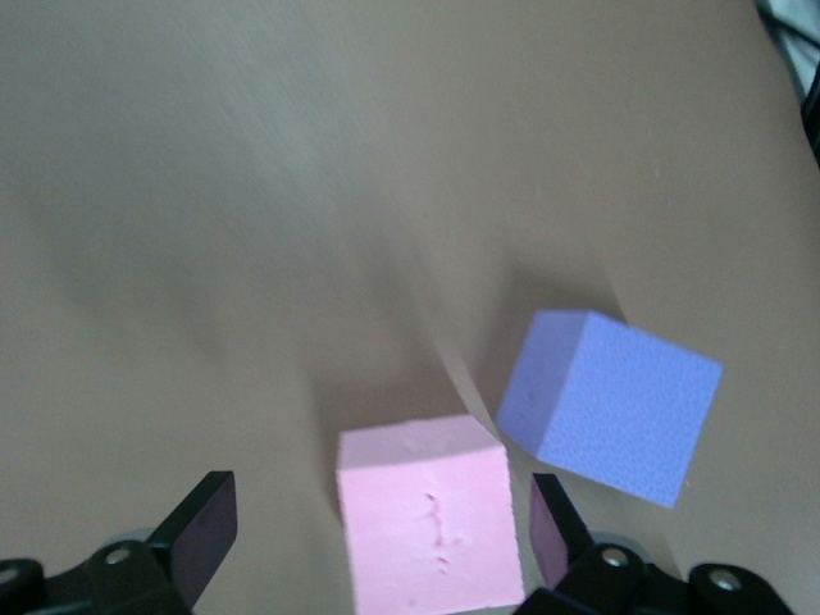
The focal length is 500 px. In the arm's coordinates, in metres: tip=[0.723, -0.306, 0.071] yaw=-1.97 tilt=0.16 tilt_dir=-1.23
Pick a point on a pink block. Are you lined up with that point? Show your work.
Pink block: at (426, 499)
Going straight down, the gripper lands at: (380, 485)
Gap right in the image ~ 0.017 m
Gap up in the image ~ -0.006 m
Image right, in the arm's axes = (cos(yaw), sin(yaw)) = (cos(-1.97), sin(-1.97)) = (-0.389, -0.921)
Image up, in the arm's axes = (-sin(yaw), cos(yaw)) = (0.921, -0.389)
Move = gap right * image right + gap up * image up = 0.017 * (-0.389, -0.921) + (-0.006) * (0.921, -0.389) = (-0.012, -0.013) m
Target = tip + move = (0.723, -0.306) + (-0.012, -0.013) = (0.711, -0.319) m
Distance to move = sqrt((-0.012)**2 + (-0.013)**2) = 0.018 m
Lined up (within 0.02 m)? 0.018 < 0.02, so yes
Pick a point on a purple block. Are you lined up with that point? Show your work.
Purple block: at (607, 402)
Going straight down, the gripper lands at: (380, 485)
Gap right in the image ~ 0.088 m
Gap up in the image ~ 0.026 m
Image right, in the arm's axes = (cos(yaw), sin(yaw)) = (cos(-1.97), sin(-1.97)) = (-0.389, -0.921)
Image up, in the arm's axes = (-sin(yaw), cos(yaw)) = (0.921, -0.389)
Move = gap right * image right + gap up * image up = 0.088 * (-0.389, -0.921) + 0.026 * (0.921, -0.389) = (-0.010, -0.091) m
Target = tip + move = (0.723, -0.306) + (-0.010, -0.091) = (0.713, -0.397) m
Distance to move = sqrt((-0.010)**2 + (-0.091)**2) = 0.092 m
Lined up (within 0.02 m)? 0.092 >= 0.02, so no
